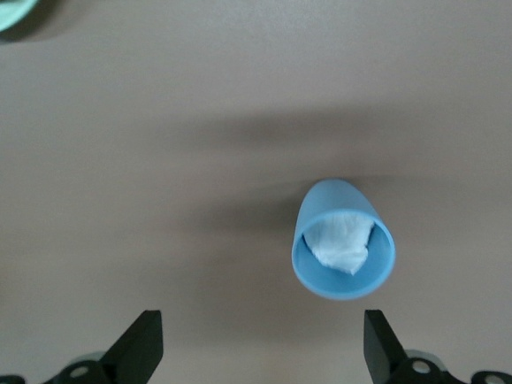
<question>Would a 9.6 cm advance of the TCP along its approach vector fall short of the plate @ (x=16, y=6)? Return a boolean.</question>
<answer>true</answer>
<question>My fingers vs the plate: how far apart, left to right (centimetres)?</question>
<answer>21.4 cm to the left</answer>
